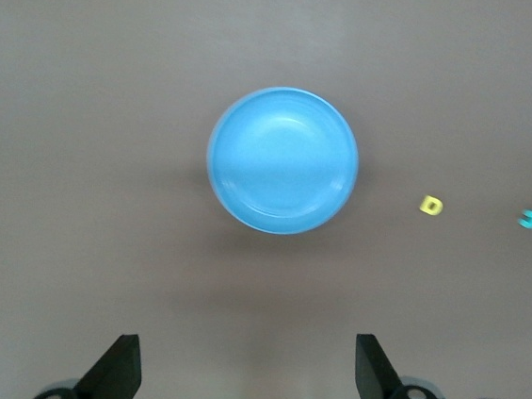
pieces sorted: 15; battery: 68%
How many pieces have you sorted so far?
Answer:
I have sorted 15 pieces so far.
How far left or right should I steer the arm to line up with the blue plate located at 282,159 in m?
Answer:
0.024 meters to the right
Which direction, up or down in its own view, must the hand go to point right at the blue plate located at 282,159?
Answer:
Up
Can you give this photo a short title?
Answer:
Round dish and small letters on grey
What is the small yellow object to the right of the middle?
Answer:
It looks like a small yellow letter D.
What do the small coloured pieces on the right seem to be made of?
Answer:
Plastic or foam, by the look of them
